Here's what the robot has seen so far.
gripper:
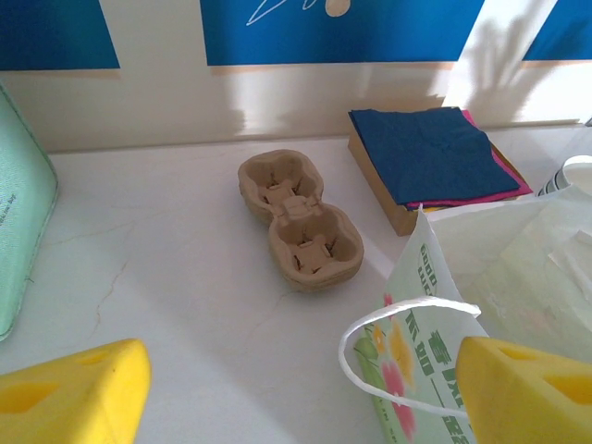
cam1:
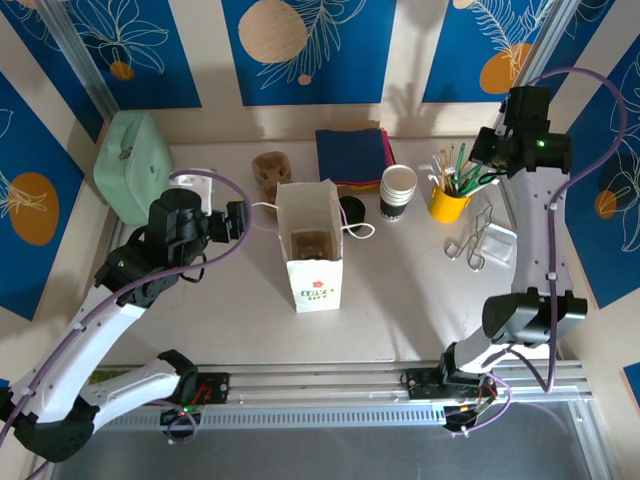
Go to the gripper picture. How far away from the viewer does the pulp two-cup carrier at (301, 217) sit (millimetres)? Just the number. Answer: 461
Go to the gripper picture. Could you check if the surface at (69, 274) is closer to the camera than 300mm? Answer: no
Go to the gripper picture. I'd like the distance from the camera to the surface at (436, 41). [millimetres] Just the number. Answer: 579
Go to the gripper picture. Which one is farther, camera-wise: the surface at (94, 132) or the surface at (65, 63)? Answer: surface at (94, 132)
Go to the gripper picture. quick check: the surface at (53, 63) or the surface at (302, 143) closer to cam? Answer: surface at (53, 63)
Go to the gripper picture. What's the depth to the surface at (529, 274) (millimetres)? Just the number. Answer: 292
